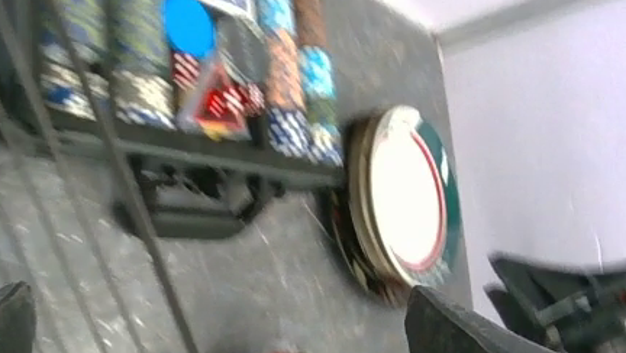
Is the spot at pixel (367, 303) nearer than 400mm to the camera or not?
No.
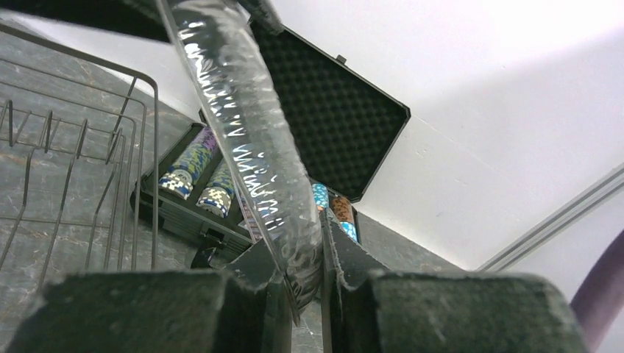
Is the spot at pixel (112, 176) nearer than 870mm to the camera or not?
Yes.
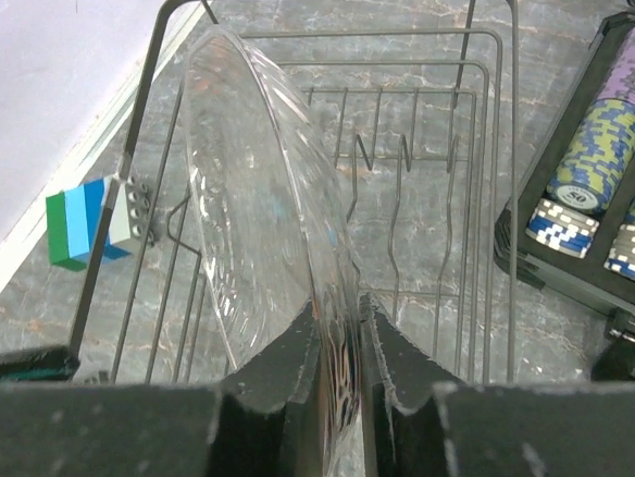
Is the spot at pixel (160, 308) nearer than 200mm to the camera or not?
No.
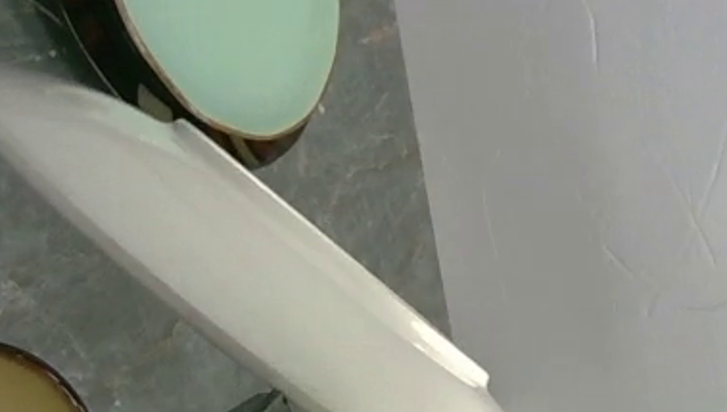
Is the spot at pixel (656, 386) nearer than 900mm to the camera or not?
Yes.
